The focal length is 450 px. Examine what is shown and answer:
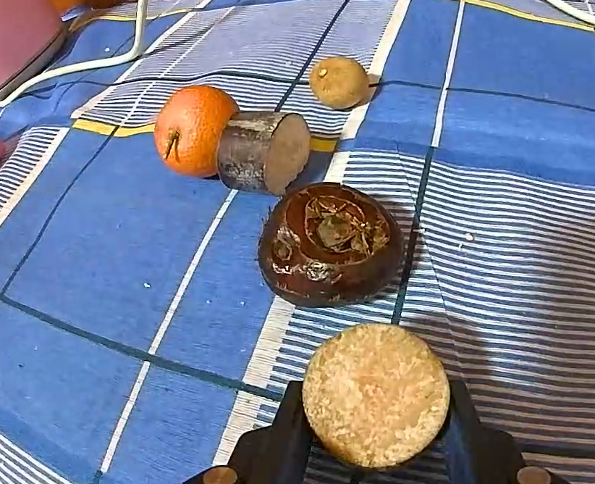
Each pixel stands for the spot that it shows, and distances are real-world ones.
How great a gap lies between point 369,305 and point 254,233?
54 mm

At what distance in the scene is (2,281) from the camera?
0.588 ft

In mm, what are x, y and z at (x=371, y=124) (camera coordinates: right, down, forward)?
(32, -52, 190)

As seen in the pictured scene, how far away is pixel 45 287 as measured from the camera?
17.2 centimetres

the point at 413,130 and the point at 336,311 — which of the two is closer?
the point at 336,311

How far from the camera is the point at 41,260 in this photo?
18.3cm

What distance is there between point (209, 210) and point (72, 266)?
6.6 cm

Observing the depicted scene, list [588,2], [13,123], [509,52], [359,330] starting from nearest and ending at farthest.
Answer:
[359,330], [509,52], [588,2], [13,123]

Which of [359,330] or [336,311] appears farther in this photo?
[336,311]

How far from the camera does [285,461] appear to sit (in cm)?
8.3

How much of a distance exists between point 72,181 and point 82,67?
141 millimetres

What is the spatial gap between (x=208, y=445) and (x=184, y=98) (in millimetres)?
131

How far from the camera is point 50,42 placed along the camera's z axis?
33.7 centimetres

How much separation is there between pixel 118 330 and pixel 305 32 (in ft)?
0.671

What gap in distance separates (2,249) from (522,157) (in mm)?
247

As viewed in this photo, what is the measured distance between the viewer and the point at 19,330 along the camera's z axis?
161mm

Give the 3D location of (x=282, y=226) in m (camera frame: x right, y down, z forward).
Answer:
(-0.005, -0.005, 0.138)

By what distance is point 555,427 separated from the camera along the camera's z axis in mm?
101

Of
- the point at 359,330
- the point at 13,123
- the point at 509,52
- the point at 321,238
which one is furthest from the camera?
the point at 13,123

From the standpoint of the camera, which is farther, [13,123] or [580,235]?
[13,123]

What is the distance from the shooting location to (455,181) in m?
0.162

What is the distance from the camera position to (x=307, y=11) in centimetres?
27.6

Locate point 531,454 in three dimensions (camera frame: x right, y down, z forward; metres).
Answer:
(0.062, 0.058, 0.098)
